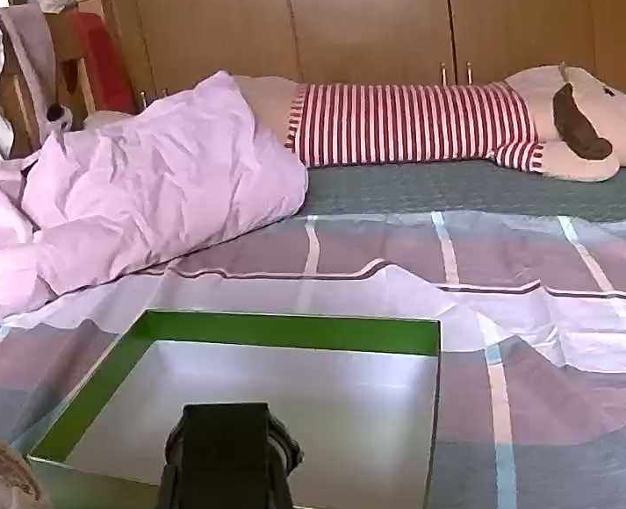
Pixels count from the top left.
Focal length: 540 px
Out of the spot at x=65, y=307 and the spot at x=583, y=410, which one is the farther away?
a: the spot at x=583, y=410
b: the spot at x=65, y=307
b
Out of the spot at x=52, y=10 and the spot at x=63, y=249, which one is the farther away?
a: the spot at x=52, y=10
b: the spot at x=63, y=249
a
Out of the spot at x=241, y=83 and the spot at x=552, y=422, which one is the farther away?
a: the spot at x=552, y=422
b: the spot at x=241, y=83
b
How far does the camera sit from the spot at x=325, y=140?
a: 226.8 cm
b: 111.3 cm
c: 26.8 cm
d: 54.6 cm
b
